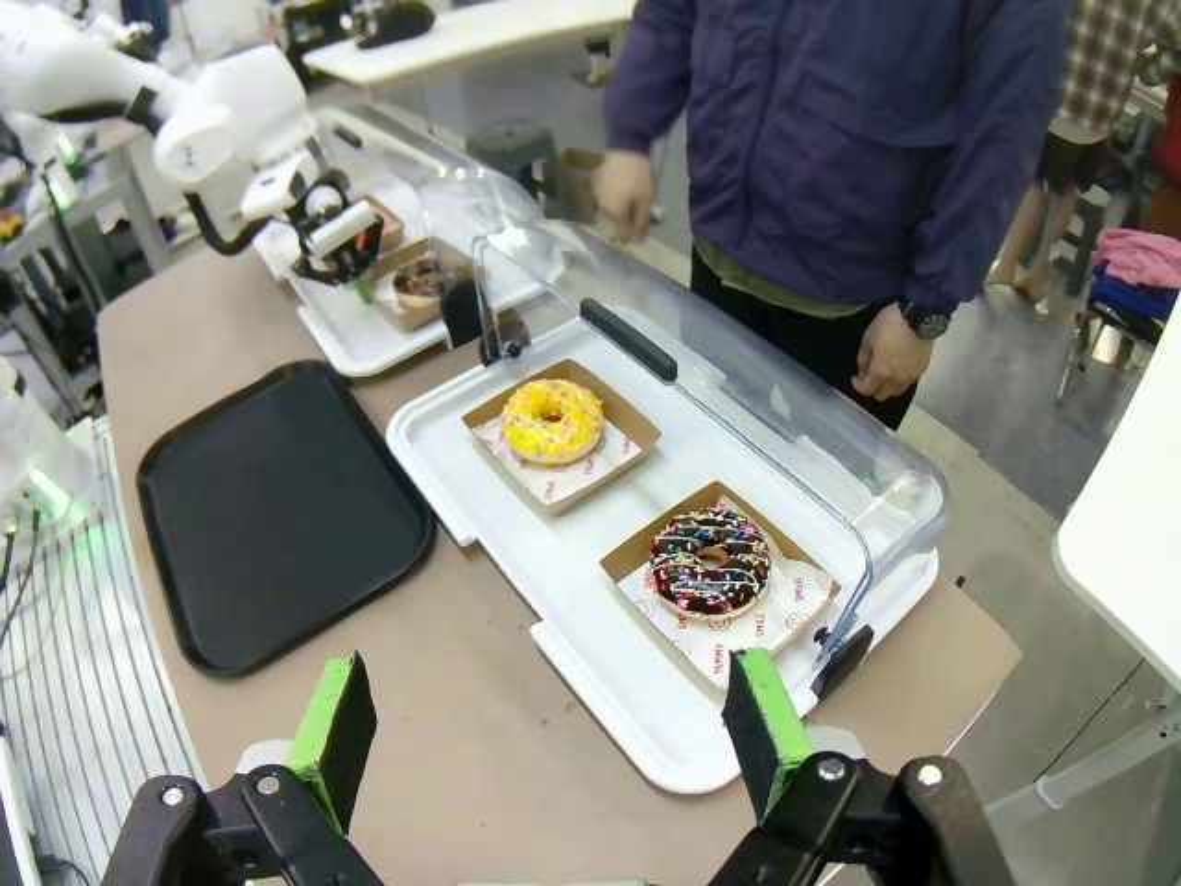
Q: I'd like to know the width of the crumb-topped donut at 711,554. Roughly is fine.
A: 4 inches
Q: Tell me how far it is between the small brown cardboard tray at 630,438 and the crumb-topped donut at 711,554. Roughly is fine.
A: 6 inches
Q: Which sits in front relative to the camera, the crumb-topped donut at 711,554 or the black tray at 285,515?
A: The crumb-topped donut
